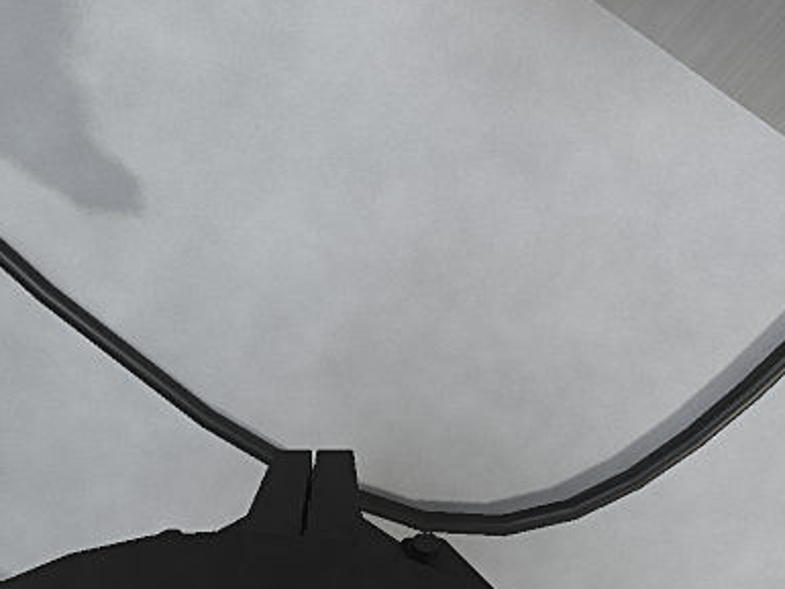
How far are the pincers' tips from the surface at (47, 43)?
About 147 mm from the surface at (47, 43).
